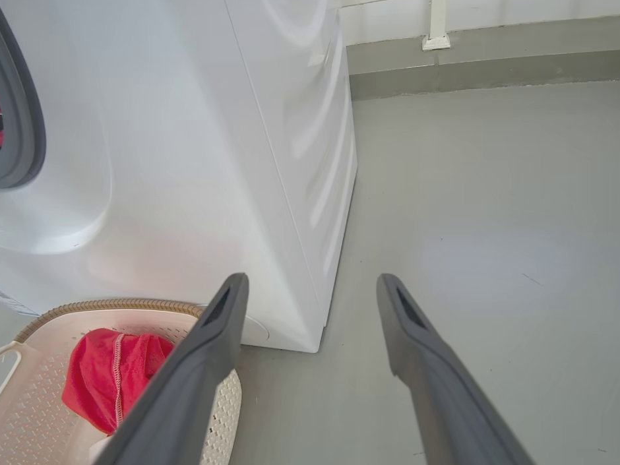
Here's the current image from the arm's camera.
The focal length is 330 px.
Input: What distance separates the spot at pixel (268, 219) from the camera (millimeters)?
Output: 272 mm
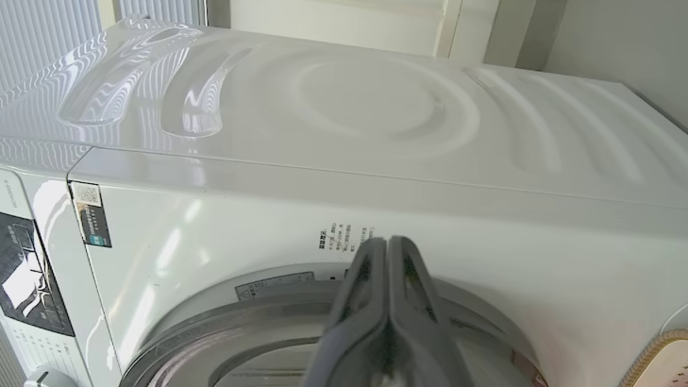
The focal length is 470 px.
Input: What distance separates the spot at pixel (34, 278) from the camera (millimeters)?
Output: 473 mm
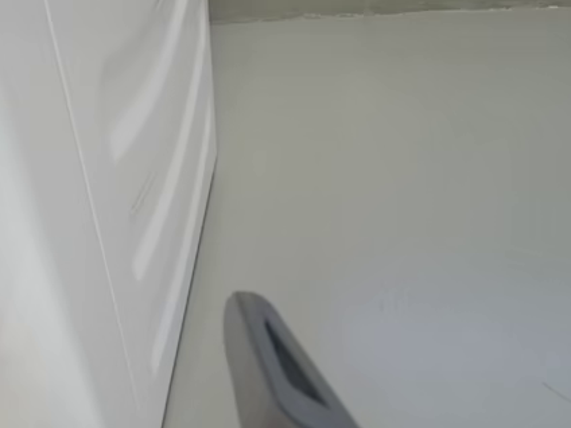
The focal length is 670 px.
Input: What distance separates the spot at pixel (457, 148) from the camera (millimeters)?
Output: 843 mm
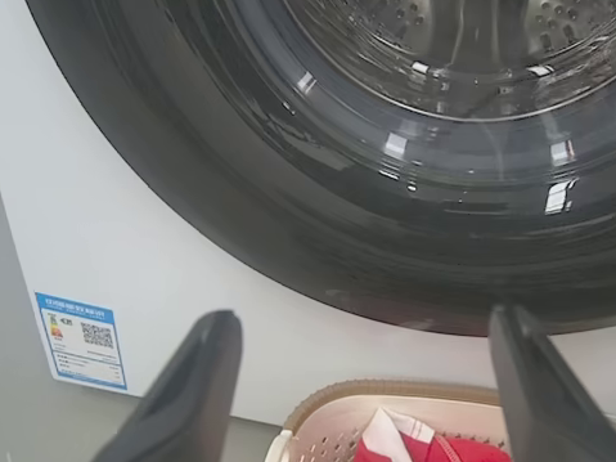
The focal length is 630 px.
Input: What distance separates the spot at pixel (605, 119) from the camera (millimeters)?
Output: 378 mm
